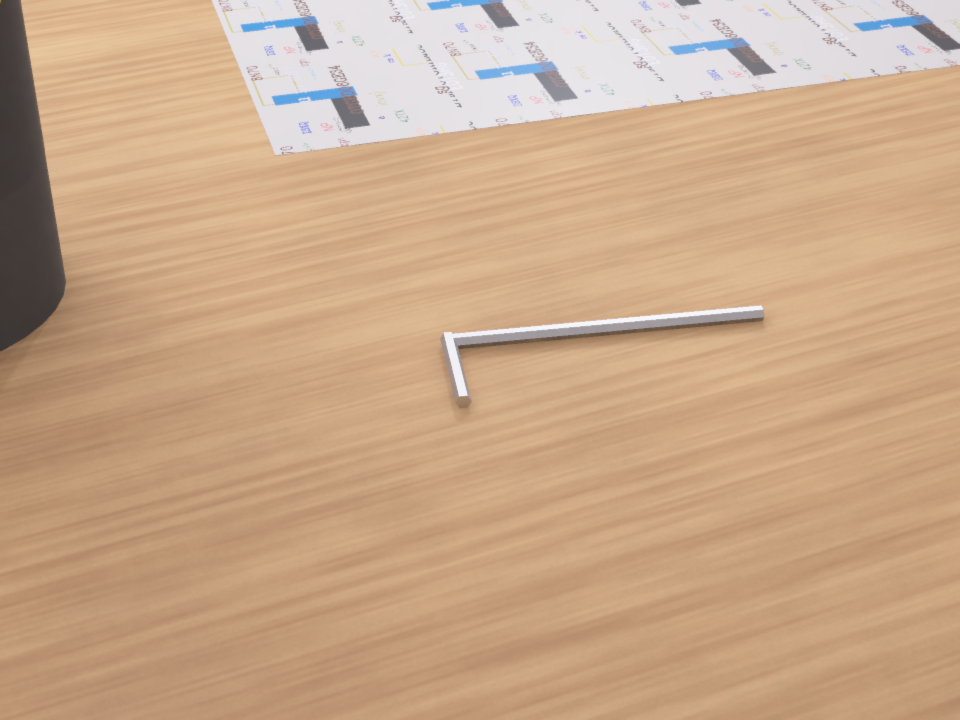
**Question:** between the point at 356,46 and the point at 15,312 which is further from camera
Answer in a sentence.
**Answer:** Of the pair the point at 356,46 and the point at 15,312, the one farther out is the point at 356,46.

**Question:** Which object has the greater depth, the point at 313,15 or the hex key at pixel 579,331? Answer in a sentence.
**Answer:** Of the point at 313,15 and the hex key at pixel 579,331, the camera is farther from the point at 313,15.

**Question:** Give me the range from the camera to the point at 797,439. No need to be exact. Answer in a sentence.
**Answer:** The point at 797,439 sits 17 inches from the camera.

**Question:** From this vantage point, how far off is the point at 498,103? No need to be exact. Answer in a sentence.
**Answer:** Along the camera's viewing axis, the point at 498,103 is 24 inches out.

